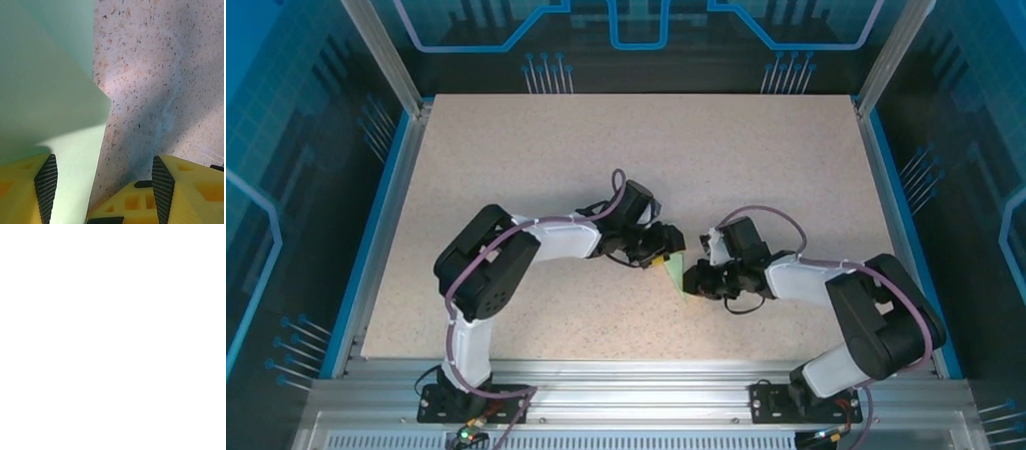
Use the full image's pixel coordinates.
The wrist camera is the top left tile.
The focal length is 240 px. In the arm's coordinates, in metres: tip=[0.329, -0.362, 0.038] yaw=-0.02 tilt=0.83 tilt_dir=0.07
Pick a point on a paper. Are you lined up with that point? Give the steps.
Paper: at (17, 55)
Where the gripper would land if lowered straight down: (77, 146)
Offset right in the image ≈ -0.019 m
Offset up in the image ≈ 0.046 m
Image right, in the arm's axes = (cos(yaw), sin(yaw)) = (cos(-0.02), sin(-0.02)) = (1.000, -0.020)
Image up, in the arm's axes = (-sin(yaw), cos(yaw)) = (0.020, 1.000)
Move = offset right * image right + offset up * image up = -0.019 * (1.000, -0.020) + 0.046 * (0.020, 1.000) = (-0.018, 0.046) m
Goal = tip + move = (0.329, -0.362) + (-0.018, 0.046) = (0.311, -0.316) m
Distance to move = sqrt((-0.018)^2 + 0.046^2) = 0.049 m
Lined up (within 0.02 m)? 0.049 >= 0.02, so no
